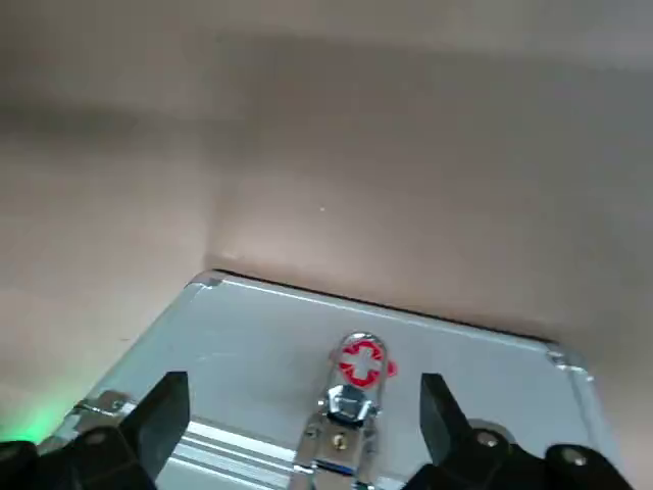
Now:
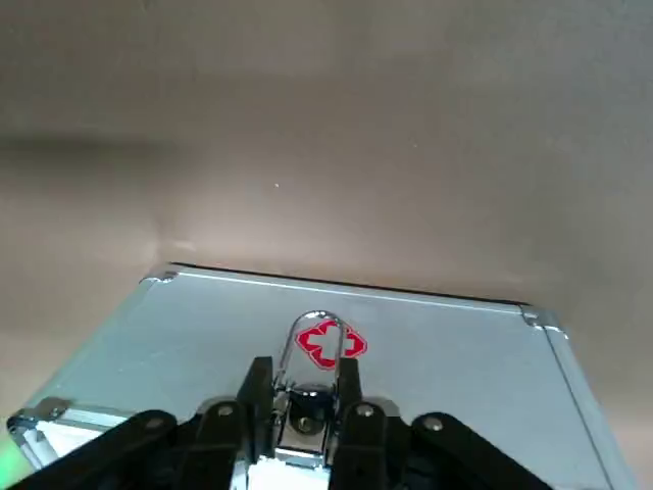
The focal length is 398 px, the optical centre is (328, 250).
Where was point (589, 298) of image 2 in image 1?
[616, 342]
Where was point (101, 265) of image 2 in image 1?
[150, 265]
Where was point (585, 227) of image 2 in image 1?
[618, 274]
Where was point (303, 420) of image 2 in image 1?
[338, 437]
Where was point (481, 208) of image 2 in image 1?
[516, 248]
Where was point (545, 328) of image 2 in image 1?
[570, 368]
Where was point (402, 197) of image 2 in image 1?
[440, 230]
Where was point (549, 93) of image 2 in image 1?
[594, 147]
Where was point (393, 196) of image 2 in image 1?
[431, 229]
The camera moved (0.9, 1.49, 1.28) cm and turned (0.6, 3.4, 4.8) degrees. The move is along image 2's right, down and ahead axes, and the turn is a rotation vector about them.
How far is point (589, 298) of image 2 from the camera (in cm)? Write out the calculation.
Match in image 1: (616, 342)
Lens distortion: small
Without the rotation = (616, 342) rotated by (-0.6, -3.4, -4.8) degrees = (589, 320)
Shift in y = 320 - 298 = 22 px
Pixels from centre = 320 - 250 = 70 px
Depth = (focal length * move down - pixels from centre * move ahead) / shift = (398 * 1.49 - 70 * 1.28) / 22 = (593.02 - 89.6) / 22 = 503.42 / 22 = 22.9 cm
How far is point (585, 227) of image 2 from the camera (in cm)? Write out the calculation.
Match in image 1: (618, 274)
Lens distortion: small
Without the rotation = (618, 274) rotated by (-0.6, -3.4, -4.8) degrees = (585, 255)
Shift in y = 255 - 227 = 28 px
Pixels from centre = 255 - 250 = 5 px
Depth = (focal length * move down - pixels from centre * move ahead) / shift = (398 * 1.49 - 5 * 1.28) / 28 = (593.02 - 6.4) / 28 = 586.62 / 28 = 21.0 cm
